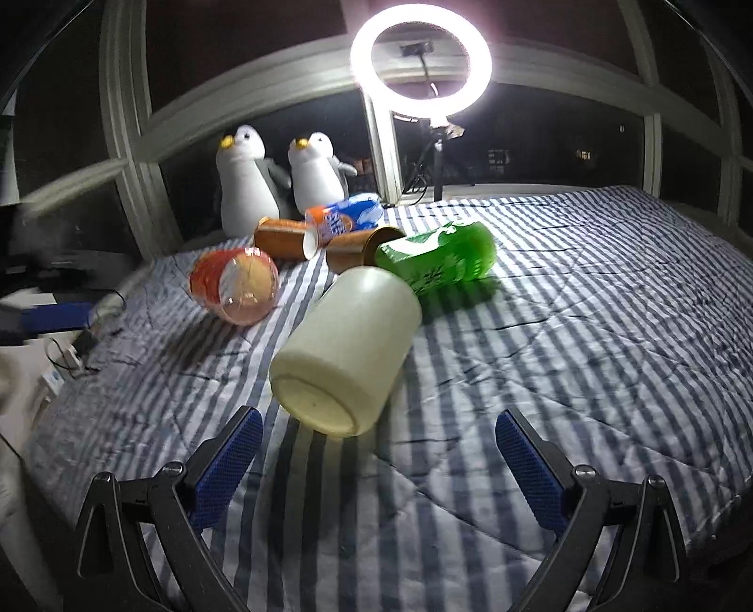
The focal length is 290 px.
Q: If an editor dragged the two together until they overlapped, respecting occlusion by depth, which of the blue-orange can near <343, 218> or the cream white cup near <346, 351> would get covered?
A: the blue-orange can
Q: If rows were numbered upward starting from the bottom edge, which of the cream white cup near <346, 351> or the blue-orange can near <343, 218> would be in a lower-numbered row?
A: the cream white cup
Q: Suppose the image were accidentally flipped horizontally. Would the red cup near <235, 285> then show up to the right or left of the green can near <437, 256>?
A: right
